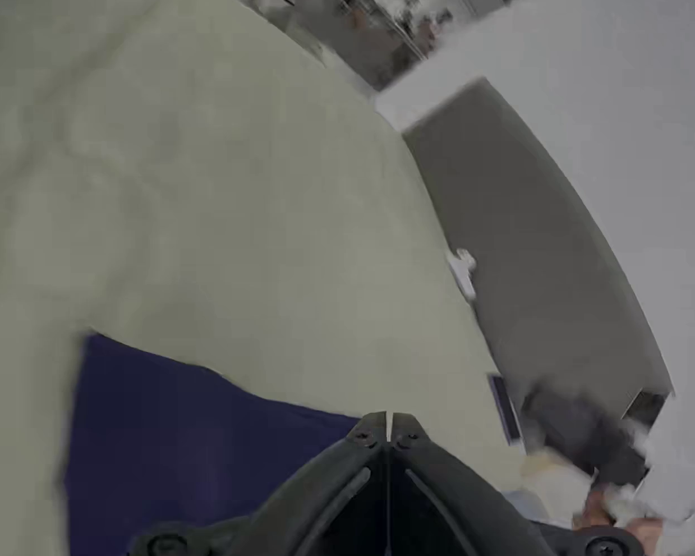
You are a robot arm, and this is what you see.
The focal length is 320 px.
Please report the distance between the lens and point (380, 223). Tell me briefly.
It's 581mm away.
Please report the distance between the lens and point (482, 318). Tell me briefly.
It's 792mm away.
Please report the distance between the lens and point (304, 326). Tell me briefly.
It's 326mm away.
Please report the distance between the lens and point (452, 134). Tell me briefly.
It's 1007mm away.
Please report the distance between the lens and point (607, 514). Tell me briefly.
It's 178mm away.
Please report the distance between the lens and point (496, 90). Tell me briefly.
It's 916mm away.
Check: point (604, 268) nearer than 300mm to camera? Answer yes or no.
no
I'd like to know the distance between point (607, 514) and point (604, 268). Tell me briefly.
About 595mm apart.
